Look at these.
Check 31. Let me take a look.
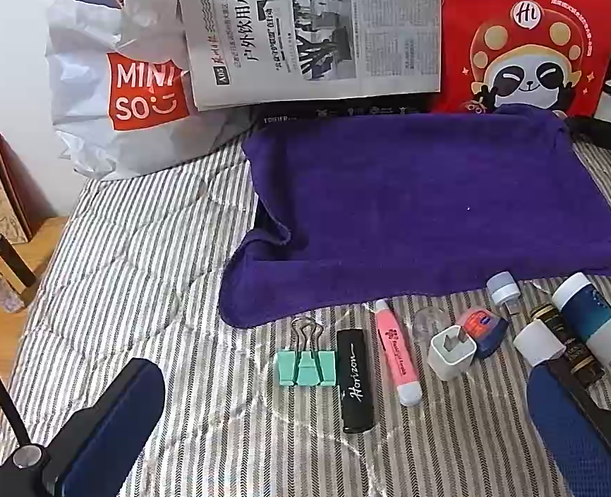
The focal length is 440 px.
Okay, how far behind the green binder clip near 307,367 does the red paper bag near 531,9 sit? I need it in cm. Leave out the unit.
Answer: 6.3
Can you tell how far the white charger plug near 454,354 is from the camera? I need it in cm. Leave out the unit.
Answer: 27.9
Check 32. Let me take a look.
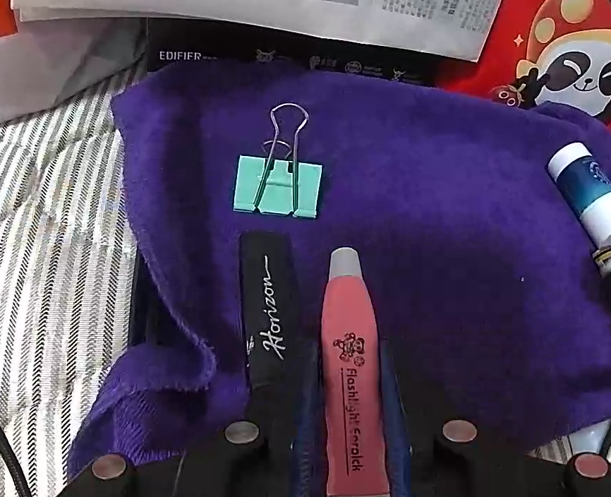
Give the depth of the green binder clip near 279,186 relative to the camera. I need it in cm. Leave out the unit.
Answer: 21.1
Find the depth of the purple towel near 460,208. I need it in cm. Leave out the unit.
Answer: 24.6
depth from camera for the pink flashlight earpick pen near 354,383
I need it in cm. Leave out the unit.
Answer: 11.3
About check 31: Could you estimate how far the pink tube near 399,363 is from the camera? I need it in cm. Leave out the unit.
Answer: 29.6
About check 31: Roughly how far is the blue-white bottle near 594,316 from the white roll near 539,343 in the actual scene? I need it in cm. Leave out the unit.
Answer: 5.3
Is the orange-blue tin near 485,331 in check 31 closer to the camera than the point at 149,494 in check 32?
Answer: Nope
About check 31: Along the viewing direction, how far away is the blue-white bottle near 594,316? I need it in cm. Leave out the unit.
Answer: 27.3
